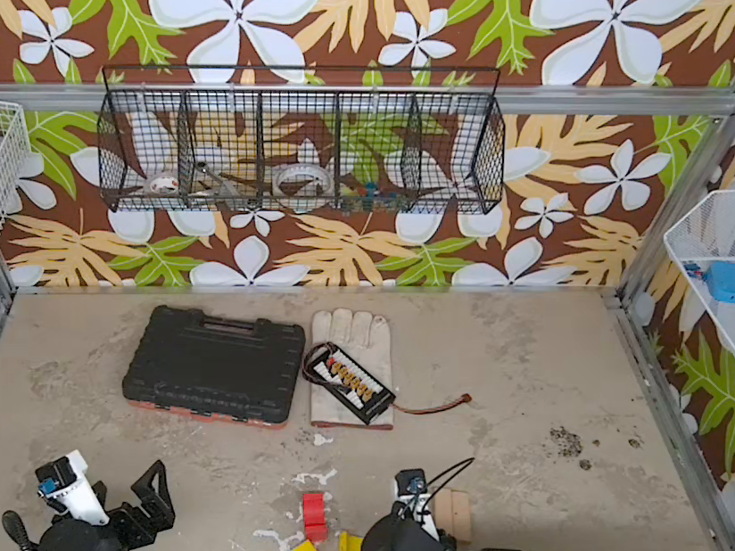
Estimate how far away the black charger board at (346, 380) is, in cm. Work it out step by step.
Opposite edges: (308, 351), (384, 409)
Real span ≈ 16.1 cm
Apparent span = √((384 − 308)² + (409 − 351)²) = 96 px
Focal length ≈ 650 px
Distance from the camera = focal length × real span ÷ apparent span = 650 × 16.1 ÷ 96 = 109.0 cm
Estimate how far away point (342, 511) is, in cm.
95.3
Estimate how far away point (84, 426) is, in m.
1.046
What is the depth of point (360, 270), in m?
1.238
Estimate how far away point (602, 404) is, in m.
1.069
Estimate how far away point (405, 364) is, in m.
1.110
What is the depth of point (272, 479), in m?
0.985
